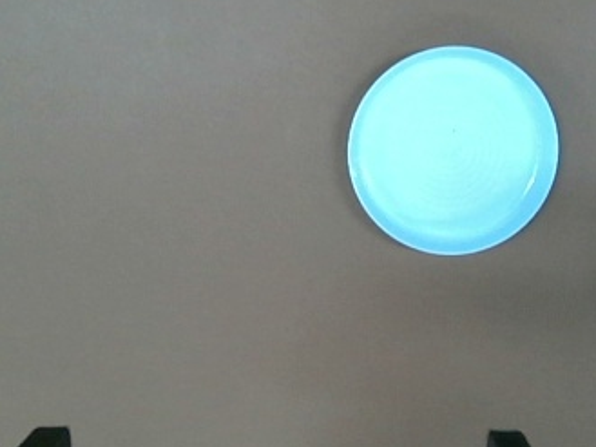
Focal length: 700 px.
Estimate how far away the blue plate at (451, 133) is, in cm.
62.0
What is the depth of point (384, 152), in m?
0.638
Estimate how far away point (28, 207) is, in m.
0.671
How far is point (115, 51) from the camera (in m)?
0.644
